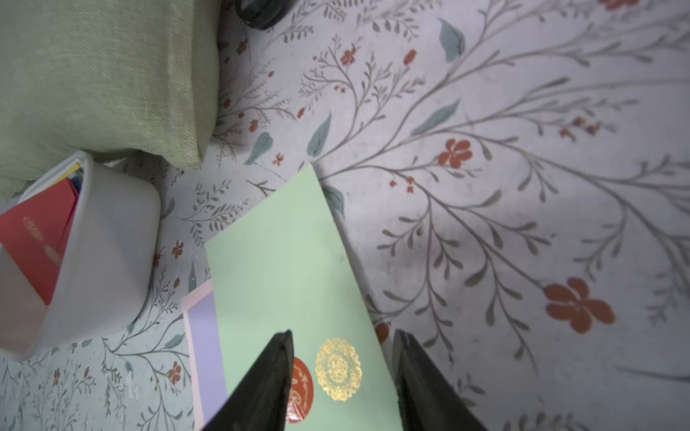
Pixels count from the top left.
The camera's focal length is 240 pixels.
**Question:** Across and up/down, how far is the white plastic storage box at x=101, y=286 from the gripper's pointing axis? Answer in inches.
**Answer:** You'd move 7.9 in left and 2.1 in down.

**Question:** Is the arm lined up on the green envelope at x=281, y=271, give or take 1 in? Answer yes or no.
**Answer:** no

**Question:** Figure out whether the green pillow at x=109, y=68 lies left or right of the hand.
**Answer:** I'd say left.

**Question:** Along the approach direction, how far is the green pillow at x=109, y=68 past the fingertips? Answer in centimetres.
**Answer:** The green pillow at x=109, y=68 is 11.4 cm ahead.

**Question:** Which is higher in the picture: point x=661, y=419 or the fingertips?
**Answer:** The fingertips are higher in the picture.

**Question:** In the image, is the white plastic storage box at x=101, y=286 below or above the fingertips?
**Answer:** The white plastic storage box at x=101, y=286 appears above the fingertips in the image.

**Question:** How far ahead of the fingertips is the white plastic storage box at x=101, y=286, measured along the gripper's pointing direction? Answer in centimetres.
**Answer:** 8.9 cm along the approach axis.

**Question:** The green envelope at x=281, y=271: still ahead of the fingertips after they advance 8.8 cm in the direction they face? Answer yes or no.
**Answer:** no

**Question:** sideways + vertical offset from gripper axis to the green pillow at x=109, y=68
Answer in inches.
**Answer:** Go 6.0 in left and 3.8 in up.

